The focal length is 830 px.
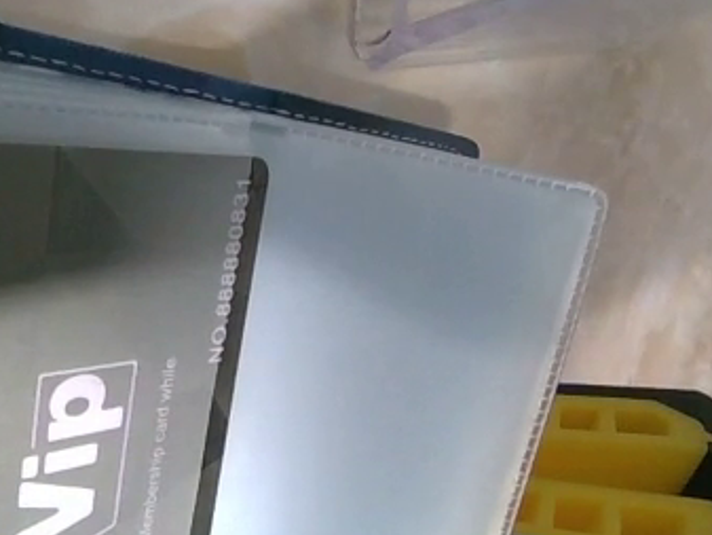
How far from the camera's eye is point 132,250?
0.334 ft

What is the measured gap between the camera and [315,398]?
13.0 cm

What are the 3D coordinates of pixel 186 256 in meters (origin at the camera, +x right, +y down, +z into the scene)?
(-0.023, -0.001, 0.110)

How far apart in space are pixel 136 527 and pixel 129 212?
1.86 inches

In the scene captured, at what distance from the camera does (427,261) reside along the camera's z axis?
0.128 meters

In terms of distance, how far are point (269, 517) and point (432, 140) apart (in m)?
0.080

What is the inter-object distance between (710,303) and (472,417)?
25.6cm

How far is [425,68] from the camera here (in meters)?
0.163

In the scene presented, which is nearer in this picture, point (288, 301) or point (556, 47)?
point (288, 301)

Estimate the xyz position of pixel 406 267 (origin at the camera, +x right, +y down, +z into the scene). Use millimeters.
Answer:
(7, 0, 128)

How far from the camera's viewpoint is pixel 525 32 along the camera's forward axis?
7.41 inches

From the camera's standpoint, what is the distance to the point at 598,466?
0.564 feet

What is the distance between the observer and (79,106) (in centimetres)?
9.1

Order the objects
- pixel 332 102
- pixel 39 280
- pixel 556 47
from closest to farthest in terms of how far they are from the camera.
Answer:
pixel 39 280, pixel 332 102, pixel 556 47

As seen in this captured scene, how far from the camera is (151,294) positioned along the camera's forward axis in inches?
4.19

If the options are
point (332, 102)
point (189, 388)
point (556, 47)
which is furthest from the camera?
point (556, 47)

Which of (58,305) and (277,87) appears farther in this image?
(277,87)

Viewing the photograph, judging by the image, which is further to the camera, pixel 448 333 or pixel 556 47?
pixel 556 47

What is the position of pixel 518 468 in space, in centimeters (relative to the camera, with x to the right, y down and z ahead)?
(2.5, 3.1, 13.3)

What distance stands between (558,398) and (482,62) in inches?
2.91

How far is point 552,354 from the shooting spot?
13.1cm
